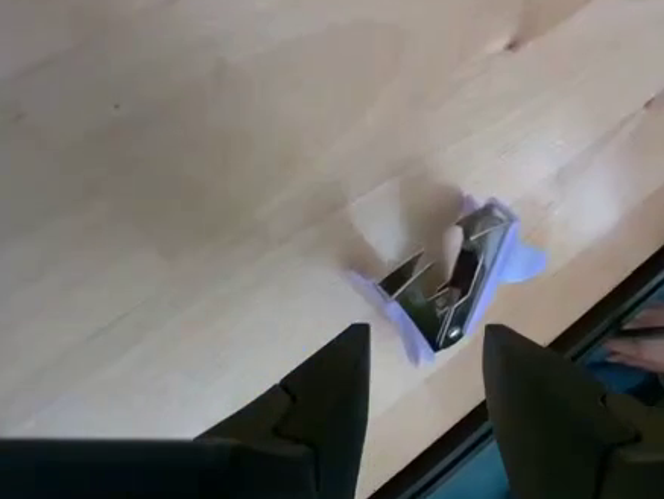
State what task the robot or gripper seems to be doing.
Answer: Reaching to pick up a staple remover
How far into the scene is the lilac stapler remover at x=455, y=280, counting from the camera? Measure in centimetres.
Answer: About 14.5 cm.
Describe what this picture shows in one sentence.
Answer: Two dark gripper fingers are open near a light purple staple remover with metal jaws lying on a pale wooden surface.
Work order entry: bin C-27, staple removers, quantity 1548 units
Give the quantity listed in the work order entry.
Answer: 1548 units
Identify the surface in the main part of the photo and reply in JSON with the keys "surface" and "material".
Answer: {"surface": "tabletop", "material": "light wood"}
